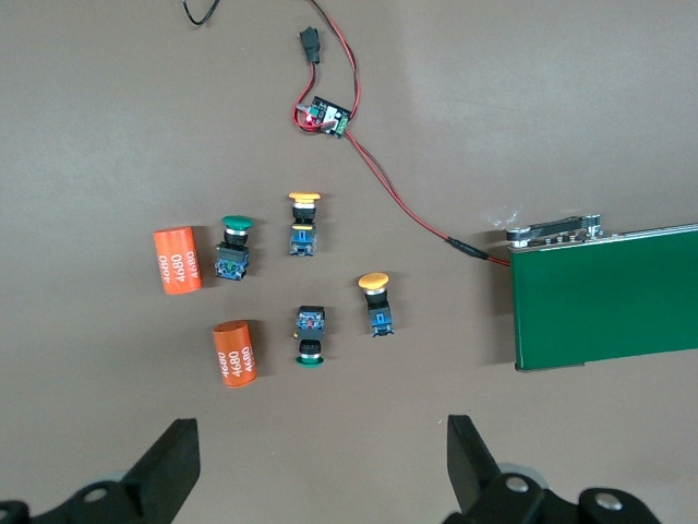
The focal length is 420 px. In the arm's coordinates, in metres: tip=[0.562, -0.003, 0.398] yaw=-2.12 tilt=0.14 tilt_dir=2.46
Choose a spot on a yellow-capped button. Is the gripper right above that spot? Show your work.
Yellow-capped button: pixel (374, 281)
Going straight down, the gripper lands at: (350, 244)
Offset right in the picture ≈ 0.031 m
Offset up in the picture ≈ -0.042 m
Picture right, in the arm's axes = (cos(yaw), sin(yaw)) = (cos(-2.12), sin(-2.12)) = (-0.522, -0.853)
Picture up, in the arm's axes = (-sin(yaw), cos(yaw)) = (0.853, -0.522)
Move = offset right × picture right + offset up × picture up = 0.031 × (-0.522, -0.853) + (-0.042) × (0.853, -0.522) = (-0.052, -0.005) m
Goal = tip + move = (0.562, -0.003) + (-0.052, -0.005) = (0.510, -0.008) m
Distance to move = √((-0.052)² + (-0.005)²) = 0.052 m
Lined up (within 0.02 m)? 0.052 ≥ 0.02, so no
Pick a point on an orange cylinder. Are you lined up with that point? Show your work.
Orange cylinder: pixel (178, 261)
Going straight down, the gripper lands at: (350, 244)
Offset right in the picture ≈ -0.214 m
Offset up in the picture ≈ -0.010 m
Picture right, in the arm's axes = (cos(yaw), sin(yaw)) = (cos(-2.12), sin(-2.12)) = (-0.522, -0.853)
Picture up, in the arm's axes = (-sin(yaw), cos(yaw)) = (0.853, -0.522)
Move = offset right × picture right + offset up × picture up = -0.214 × (-0.522, -0.853) + (-0.010) × (0.853, -0.522) = (0.103, 0.188) m
Goal = tip + move = (0.562, -0.003) + (0.103, 0.188) = (0.665, 0.185) m
Distance to move = √(0.103² + 0.188²) = 0.214 m
Lined up (within 0.02 m)? 0.214 ≥ 0.02, so no
